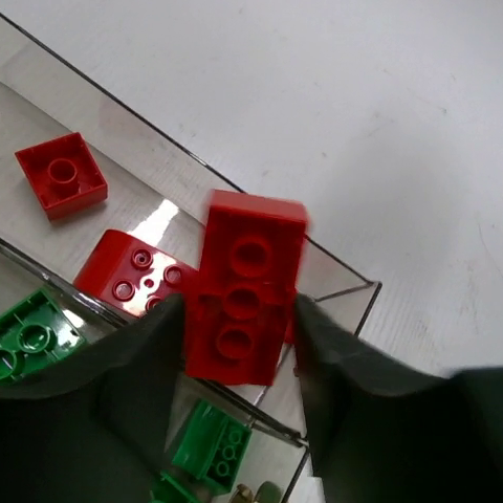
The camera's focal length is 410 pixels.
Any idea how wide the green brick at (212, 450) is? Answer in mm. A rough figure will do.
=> 30 millimeters.
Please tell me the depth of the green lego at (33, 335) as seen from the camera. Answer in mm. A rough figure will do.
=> 179 millimeters.
